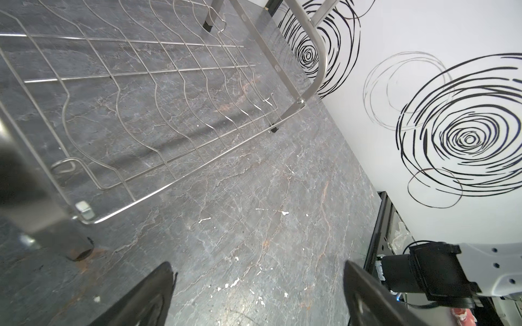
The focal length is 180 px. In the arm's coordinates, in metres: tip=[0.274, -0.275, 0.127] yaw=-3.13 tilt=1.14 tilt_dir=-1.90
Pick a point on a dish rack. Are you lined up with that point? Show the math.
Dish rack: pixel (109, 68)
Where the gripper would land if lowered vertically: (183, 280)
Gap right in the image: about -0.128 m
Gap up in the image: about 0.198 m
Image right, in the arm's axes = (cos(yaw), sin(yaw)) = (cos(-3.13), sin(-3.13)) = (-1.000, -0.012)
Image up, in the arm's axes = (-sin(yaw), cos(yaw)) = (0.012, -1.000)
Move = gap right * image right + gap up * image up = -0.128 * (-1.000, -0.012) + 0.198 * (0.012, -1.000) = (0.130, -0.196) m
Goal = tip + move = (0.274, -0.275) + (0.130, -0.196) = (0.404, -0.471) m
Distance to move = sqrt(0.130^2 + (-0.196)^2) = 0.235 m
Lined up (within 0.02 m)? 0.235 >= 0.02, so no
